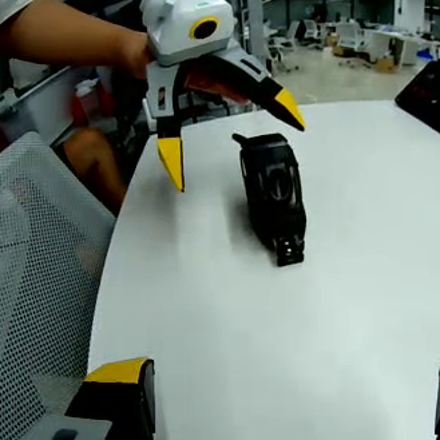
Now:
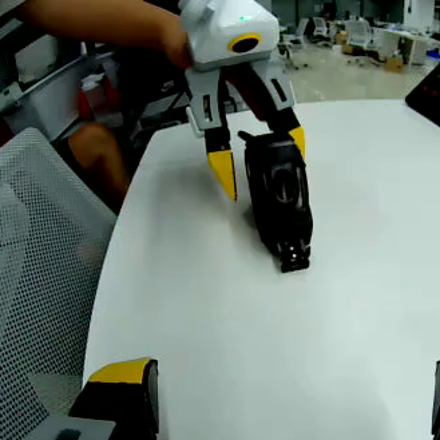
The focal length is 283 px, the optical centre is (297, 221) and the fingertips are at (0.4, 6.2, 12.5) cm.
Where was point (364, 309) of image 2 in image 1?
[357, 302]
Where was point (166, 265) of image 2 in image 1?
[164, 265]
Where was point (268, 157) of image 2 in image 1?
[263, 157]
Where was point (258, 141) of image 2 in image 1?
[252, 142]
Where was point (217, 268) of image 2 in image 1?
[214, 265]
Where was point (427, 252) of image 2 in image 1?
[417, 246]
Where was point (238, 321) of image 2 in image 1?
[236, 315]
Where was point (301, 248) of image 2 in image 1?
[296, 243]
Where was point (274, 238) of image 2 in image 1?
[270, 234]
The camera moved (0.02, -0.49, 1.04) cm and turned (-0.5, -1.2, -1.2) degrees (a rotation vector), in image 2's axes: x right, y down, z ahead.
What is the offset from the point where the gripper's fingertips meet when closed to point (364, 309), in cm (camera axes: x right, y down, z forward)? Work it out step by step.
Match in image 1: (357, 302)
Lens distortion: small
With the camera's turn undone = (357, 302) rotated by (0.5, 1.2, 1.2) degrees = (361, 301)
Parallax in y = 301 − 309 = -8 px, too small to triangulate
Depth ≈ 20.5 cm
Right of the camera ≈ 5.1 cm
Down from the camera ≈ 6.7 cm
Offset = (right, down, depth) − fingertips = (5.1, 6.7, 20.5) − (0.4, 6.2, 12.5) = (4.7, 0.5, 8.0) cm
Would closing now pinch that exact spot? no
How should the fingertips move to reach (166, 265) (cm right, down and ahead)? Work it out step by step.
Match in image 1: (164, 265)
Lens distortion: too large to triangulate
Depth ≈ 24.8 cm
Right of the camera ≈ -12.5 cm
Down from the camera ≈ 4.2 cm
Offset = (right, down, depth) − fingertips = (-12.5, 4.2, 24.8) − (0.4, 6.2, 12.5) = (-12.9, -2.0, 12.3) cm
Would closing now pinch that exact spot? no
